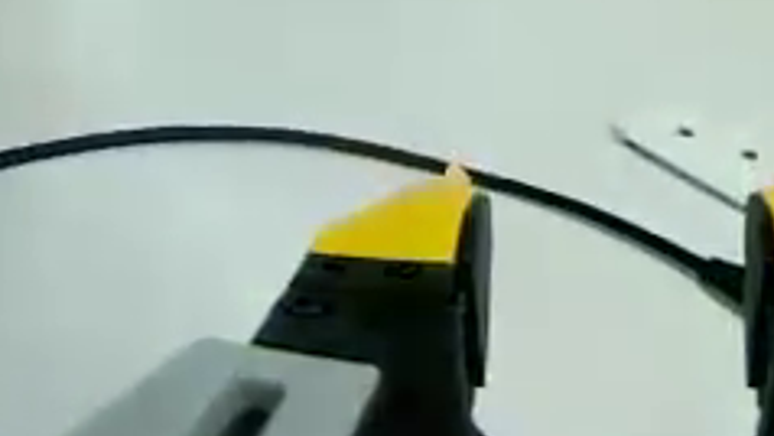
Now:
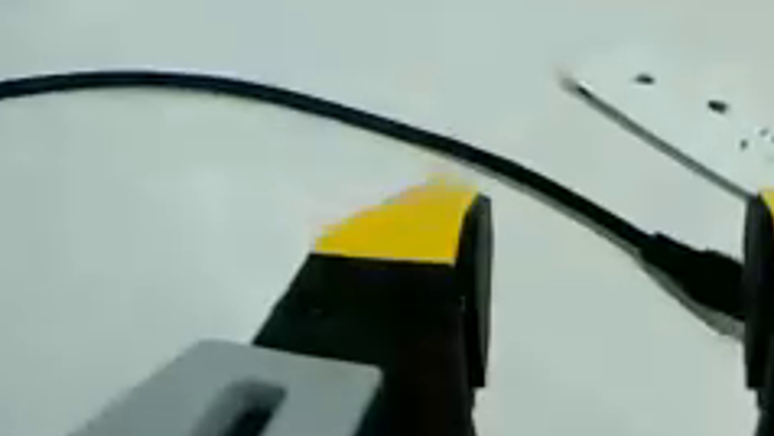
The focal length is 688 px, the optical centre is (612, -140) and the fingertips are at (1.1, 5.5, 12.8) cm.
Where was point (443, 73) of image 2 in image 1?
[480, 120]
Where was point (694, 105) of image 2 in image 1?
[727, 155]
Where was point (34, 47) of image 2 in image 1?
[95, 100]
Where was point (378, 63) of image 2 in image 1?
[417, 112]
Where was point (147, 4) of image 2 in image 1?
[201, 63]
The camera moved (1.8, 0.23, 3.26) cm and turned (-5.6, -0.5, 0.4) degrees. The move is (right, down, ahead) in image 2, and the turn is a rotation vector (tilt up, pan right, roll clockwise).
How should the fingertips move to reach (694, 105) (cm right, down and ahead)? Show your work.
Match in image 1: (727, 155)
Lens distortion: too large to triangulate
Depth ≈ 27.4 cm
Right of the camera ≈ 3.4 cm
Down from the camera ≈ 10.3 cm
Offset = (right, down, depth) − fingertips = (3.4, 10.3, 27.4) − (1.1, 5.5, 12.8) = (2.3, 4.8, 14.6) cm
Between the fingers? no
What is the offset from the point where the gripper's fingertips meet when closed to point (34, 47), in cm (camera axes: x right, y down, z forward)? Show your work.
Match in image 1: (95, 100)
Lens distortion: too large to triangulate
Depth ≈ 18.6 cm
Right of the camera ≈ -22.1 cm
Down from the camera ≈ 7.1 cm
Offset = (right, down, depth) − fingertips = (-22.1, 7.1, 18.6) − (1.1, 5.5, 12.8) = (-23.2, 1.6, 5.8) cm
Between the fingers? no
